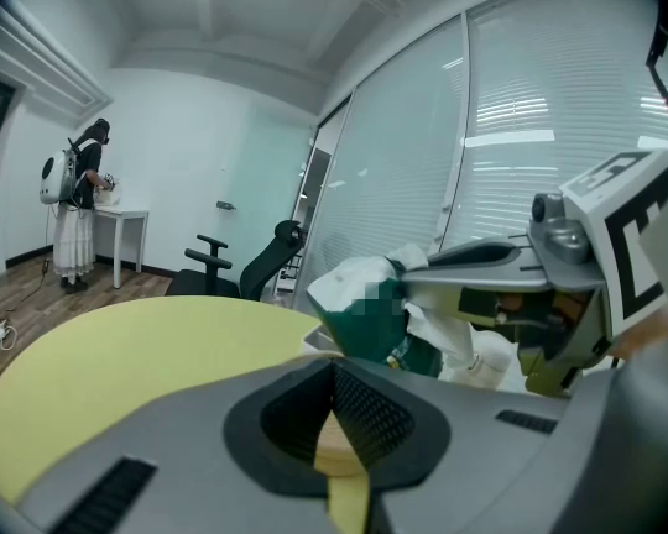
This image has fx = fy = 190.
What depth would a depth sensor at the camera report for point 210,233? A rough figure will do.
1.7 m from the camera.
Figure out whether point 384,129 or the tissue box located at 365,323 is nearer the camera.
The tissue box located at 365,323 is the nearer one.
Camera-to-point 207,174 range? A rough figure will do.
I'd estimate 1.5 m.
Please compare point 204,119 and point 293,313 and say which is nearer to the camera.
Point 293,313 is closer.
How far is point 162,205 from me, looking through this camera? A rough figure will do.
Looks like 1.4 m.
